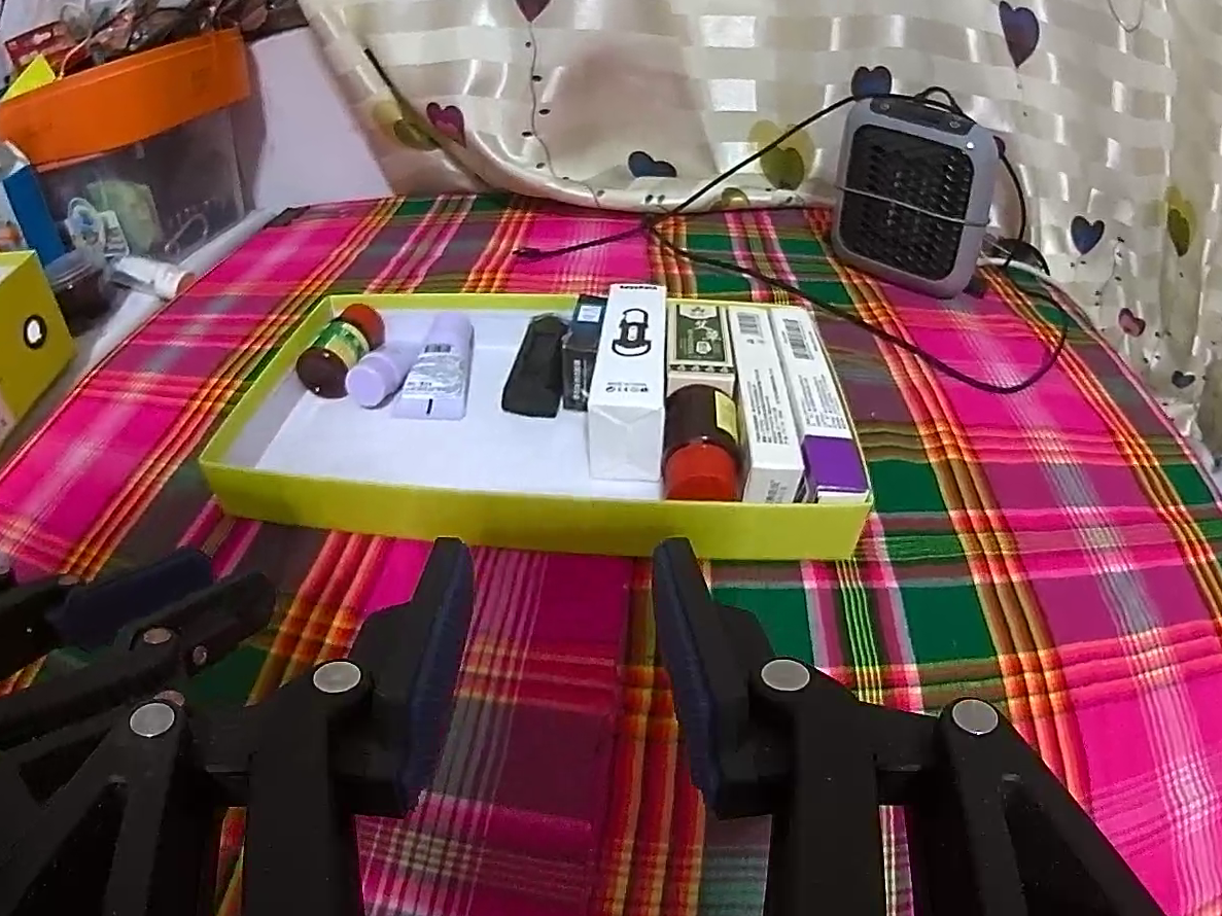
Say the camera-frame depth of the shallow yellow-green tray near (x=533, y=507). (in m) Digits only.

0.228

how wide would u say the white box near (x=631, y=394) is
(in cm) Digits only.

2.9

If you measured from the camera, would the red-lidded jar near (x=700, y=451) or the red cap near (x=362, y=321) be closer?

red-lidded jar

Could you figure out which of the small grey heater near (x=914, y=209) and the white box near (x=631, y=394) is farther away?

small grey heater

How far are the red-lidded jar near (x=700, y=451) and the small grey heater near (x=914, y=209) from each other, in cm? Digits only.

27.8

